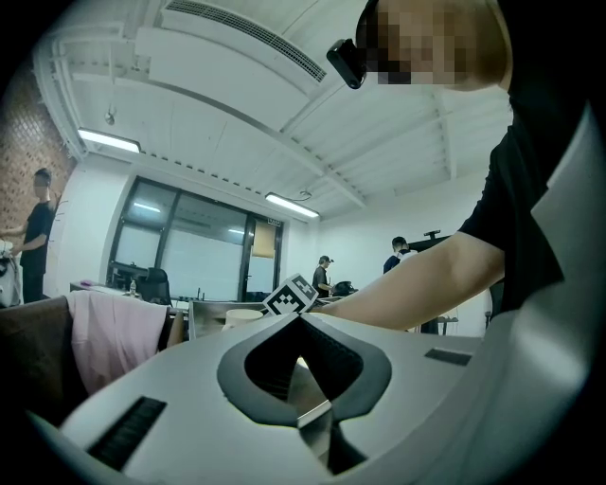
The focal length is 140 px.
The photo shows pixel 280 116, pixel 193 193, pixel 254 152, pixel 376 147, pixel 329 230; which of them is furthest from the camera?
pixel 329 230

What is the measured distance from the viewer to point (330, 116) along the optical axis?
1392mm

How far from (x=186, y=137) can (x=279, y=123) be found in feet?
5.183

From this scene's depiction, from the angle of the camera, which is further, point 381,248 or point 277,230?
point 277,230

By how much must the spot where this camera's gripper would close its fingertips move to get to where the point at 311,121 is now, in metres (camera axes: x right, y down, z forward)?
(0.107, -1.562, 1.365)

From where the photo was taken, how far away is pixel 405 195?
2.389 m

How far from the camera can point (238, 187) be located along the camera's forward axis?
2791mm

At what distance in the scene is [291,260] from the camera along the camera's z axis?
3.445 m

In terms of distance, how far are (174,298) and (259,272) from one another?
6.121ft

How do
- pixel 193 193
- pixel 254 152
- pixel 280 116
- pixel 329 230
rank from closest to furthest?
pixel 280 116 → pixel 254 152 → pixel 193 193 → pixel 329 230

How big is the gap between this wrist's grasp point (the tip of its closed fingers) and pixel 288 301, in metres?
0.143

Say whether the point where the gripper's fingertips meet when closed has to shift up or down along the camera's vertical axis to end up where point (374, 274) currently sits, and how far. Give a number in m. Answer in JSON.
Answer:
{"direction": "down", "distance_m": 0.582}

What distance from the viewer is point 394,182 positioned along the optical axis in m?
2.364

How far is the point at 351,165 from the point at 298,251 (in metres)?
2.326

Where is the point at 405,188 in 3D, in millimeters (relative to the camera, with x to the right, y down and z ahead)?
(2055, -1063, 2398)

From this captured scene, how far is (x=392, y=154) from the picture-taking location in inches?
69.70

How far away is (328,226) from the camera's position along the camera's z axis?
12.109 ft

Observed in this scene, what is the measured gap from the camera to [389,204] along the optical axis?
8.575 ft

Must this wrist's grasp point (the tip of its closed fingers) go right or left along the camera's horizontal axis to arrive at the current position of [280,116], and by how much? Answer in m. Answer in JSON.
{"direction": "left", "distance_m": 0.221}

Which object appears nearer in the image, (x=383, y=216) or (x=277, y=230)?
(x=383, y=216)

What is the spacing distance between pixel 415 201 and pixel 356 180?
1207 millimetres

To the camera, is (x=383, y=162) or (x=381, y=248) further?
(x=381, y=248)

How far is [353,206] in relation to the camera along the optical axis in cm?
323.2

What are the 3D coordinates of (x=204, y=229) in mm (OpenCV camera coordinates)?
(-2022, -257, 2617)

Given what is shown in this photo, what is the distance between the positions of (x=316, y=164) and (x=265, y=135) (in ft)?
2.887

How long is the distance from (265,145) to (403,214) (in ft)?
8.831

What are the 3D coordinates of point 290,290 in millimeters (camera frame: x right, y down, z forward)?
(-22, 85, 244)
